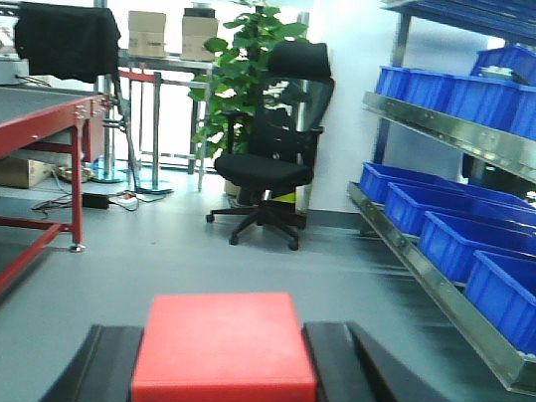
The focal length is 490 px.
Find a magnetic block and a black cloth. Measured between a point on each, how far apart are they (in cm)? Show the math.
Magnetic block: at (223, 385), depth ≈ 9.2 cm
Black cloth: at (66, 42), depth ≈ 260.3 cm
Difference in the image plane ≈ 125.5 cm
Depth difference = 260.3 - 9.2 = 251.1 cm
Total distance = √(difference in the image plane² + depth difference²) = √(125.5² + 251.1²) = 280.7 cm
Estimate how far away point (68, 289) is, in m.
2.253
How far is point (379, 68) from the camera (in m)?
2.928
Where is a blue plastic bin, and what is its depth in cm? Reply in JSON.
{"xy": [501, 286], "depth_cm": 141.1}
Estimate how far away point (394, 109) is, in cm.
249.3
